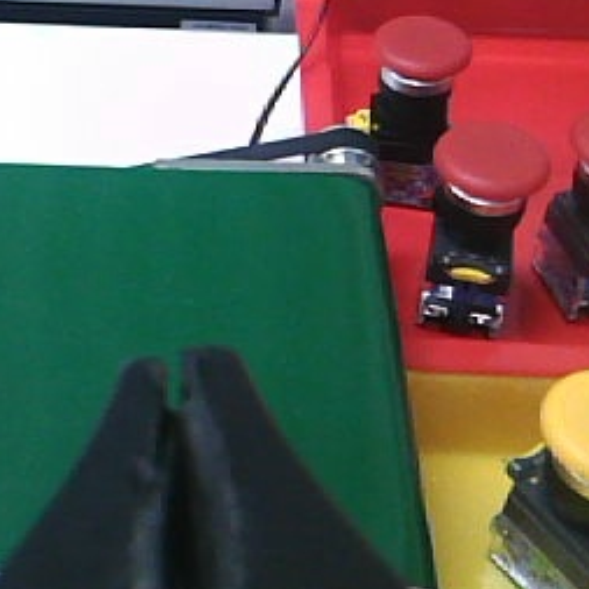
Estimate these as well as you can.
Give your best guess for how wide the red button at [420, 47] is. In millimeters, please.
Approximately 35 millimeters.
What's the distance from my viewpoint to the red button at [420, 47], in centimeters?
It's about 43.6 centimeters away.
